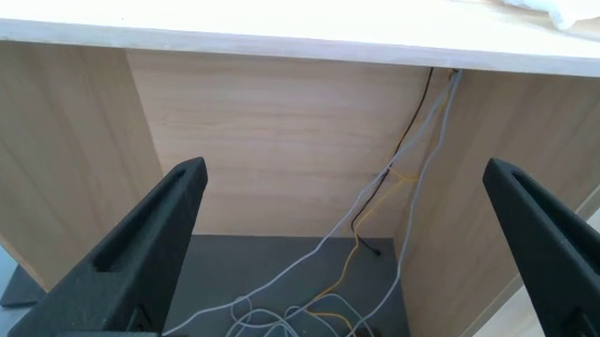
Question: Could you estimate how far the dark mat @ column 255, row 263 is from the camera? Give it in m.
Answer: Roughly 1.236 m

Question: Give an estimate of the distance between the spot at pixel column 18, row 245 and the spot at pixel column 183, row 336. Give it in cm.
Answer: Roughly 65.9 cm

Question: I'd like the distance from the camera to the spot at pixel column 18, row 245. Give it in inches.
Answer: Roughly 21.4 in

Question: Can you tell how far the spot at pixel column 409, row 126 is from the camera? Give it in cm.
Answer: Roughly 97.0 cm

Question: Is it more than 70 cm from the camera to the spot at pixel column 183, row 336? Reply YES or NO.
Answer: YES

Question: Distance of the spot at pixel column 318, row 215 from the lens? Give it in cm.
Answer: Roughly 122.4 cm

